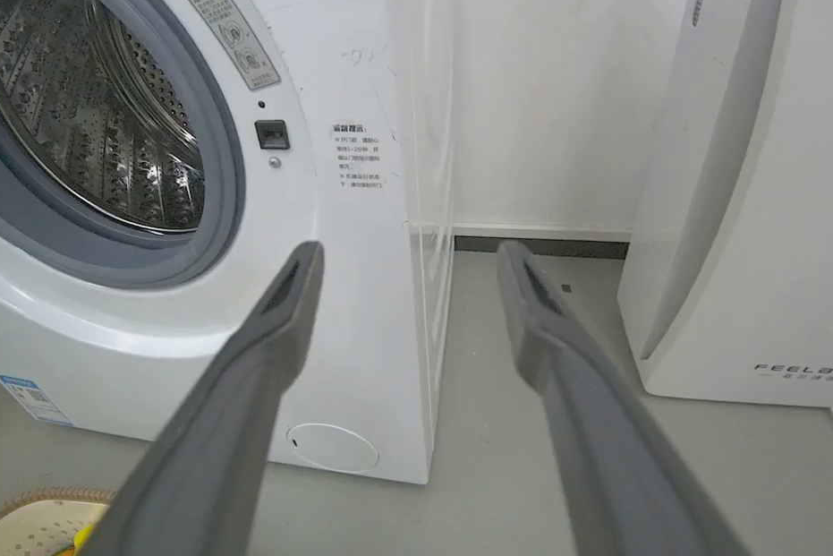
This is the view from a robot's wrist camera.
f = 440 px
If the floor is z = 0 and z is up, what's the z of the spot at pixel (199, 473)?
Around 54.9 centimetres

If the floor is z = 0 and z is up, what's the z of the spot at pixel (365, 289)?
Around 35.8 centimetres

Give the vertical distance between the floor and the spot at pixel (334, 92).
Around 52.2 centimetres

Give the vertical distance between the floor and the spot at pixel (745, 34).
Around 50.5 centimetres

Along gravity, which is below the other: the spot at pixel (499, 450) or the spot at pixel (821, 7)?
The spot at pixel (499, 450)

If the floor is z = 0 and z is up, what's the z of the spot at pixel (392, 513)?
Around 0.0 centimetres

